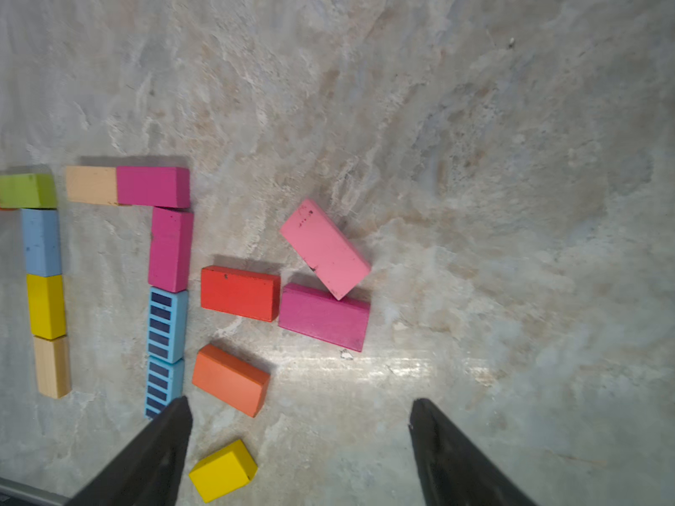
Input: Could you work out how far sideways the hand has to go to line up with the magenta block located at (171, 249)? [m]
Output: 0.108 m to the left
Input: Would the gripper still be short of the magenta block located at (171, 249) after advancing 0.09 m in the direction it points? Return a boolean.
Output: true
